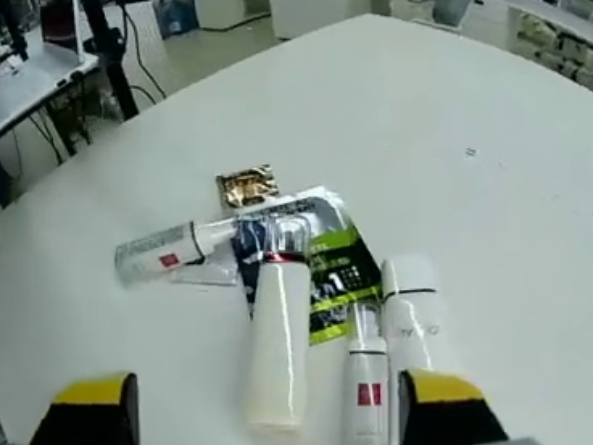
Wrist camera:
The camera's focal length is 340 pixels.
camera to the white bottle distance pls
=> 0.211 m.
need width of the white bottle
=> 0.037 m.
